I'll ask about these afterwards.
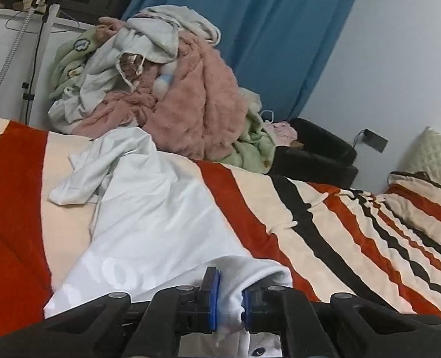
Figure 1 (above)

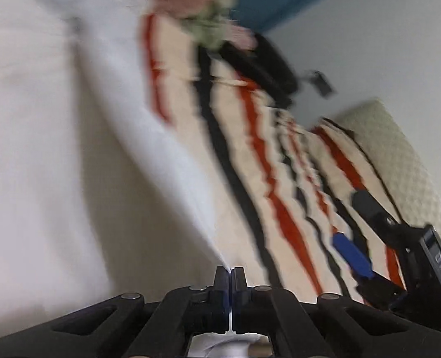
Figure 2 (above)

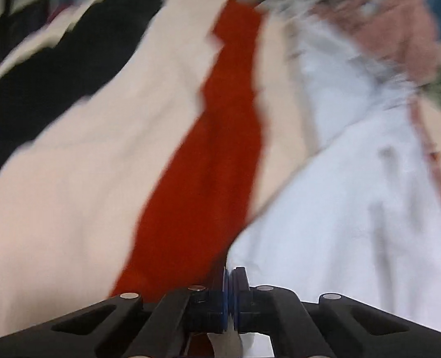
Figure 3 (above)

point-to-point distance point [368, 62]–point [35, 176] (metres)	0.676
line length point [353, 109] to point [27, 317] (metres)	0.477
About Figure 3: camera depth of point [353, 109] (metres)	0.441
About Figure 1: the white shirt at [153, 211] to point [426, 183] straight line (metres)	1.383
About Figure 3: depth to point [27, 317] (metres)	0.147
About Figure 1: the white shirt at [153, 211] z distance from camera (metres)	0.427
